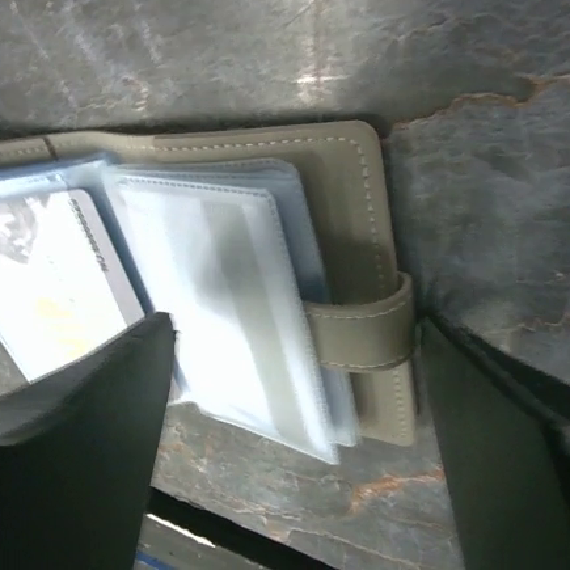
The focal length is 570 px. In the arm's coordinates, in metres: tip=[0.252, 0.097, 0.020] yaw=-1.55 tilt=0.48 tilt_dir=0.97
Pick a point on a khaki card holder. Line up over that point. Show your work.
Khaki card holder: at (361, 326)
Going straight down, the gripper lands at: (298, 322)
Gap right in the image ~ 0.017 m
Gap up in the image ~ 0.007 m
Image right, in the arm's axes = (cos(yaw), sin(yaw)) = (cos(-1.55), sin(-1.55)) = (0.021, -1.000)
Image up, in the arm's axes = (-sin(yaw), cos(yaw)) = (1.000, 0.021)
Move = gap right * image right + gap up * image up = 0.017 * (0.021, -1.000) + 0.007 * (1.000, 0.021) = (0.007, -0.017) m
New position = tip + move = (0.252, 0.097) + (0.007, -0.017) = (0.259, 0.080) m
Length of the move = sqrt(0.007**2 + (-0.017)**2) = 0.018 m
Lined up to begin with (within 0.02 m)? 0.018 < 0.02, so yes
